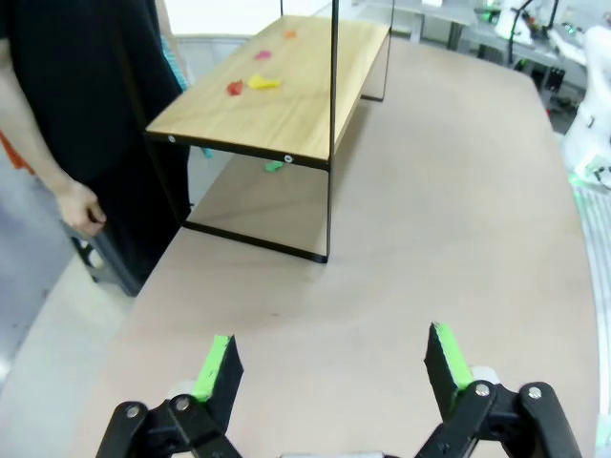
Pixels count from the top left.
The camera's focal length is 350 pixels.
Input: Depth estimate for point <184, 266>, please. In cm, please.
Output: 41.1 cm.
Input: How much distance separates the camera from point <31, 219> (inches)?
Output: 59.7 in.
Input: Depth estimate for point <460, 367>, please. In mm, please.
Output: 103 mm.
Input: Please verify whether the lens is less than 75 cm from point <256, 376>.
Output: Yes.
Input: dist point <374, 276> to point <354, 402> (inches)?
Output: 5.9 in.
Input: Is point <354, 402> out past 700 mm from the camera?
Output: No.
